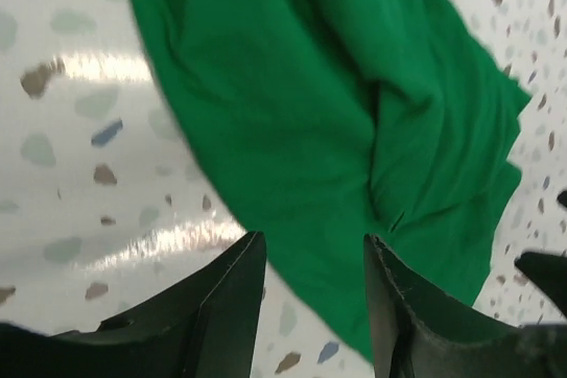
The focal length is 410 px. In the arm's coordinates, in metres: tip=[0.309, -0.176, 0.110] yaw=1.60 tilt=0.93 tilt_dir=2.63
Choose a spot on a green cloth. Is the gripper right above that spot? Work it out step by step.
Green cloth: at (341, 108)
Going straight down, the gripper lands at: (220, 205)
Offset right in the image ≈ 0.053 m
Offset up in the image ≈ 0.053 m
Image right, in the arm's axes = (cos(yaw), sin(yaw)) = (cos(1.60), sin(1.60)) = (-0.029, 1.000)
Image up, in the arm's axes = (-sin(yaw), cos(yaw)) = (-1.000, -0.029)
Move = offset right × image right + offset up × image up = 0.053 × (-0.029, 1.000) + 0.053 × (-1.000, -0.029) = (-0.055, 0.051) m
Goal = tip + move = (0.309, -0.176) + (-0.055, 0.051) = (0.254, -0.125) m
Length of the move = √((-0.055)² + 0.051²) = 0.075 m
Lined up (within 0.02 m)? 0.075 ≥ 0.02, so no
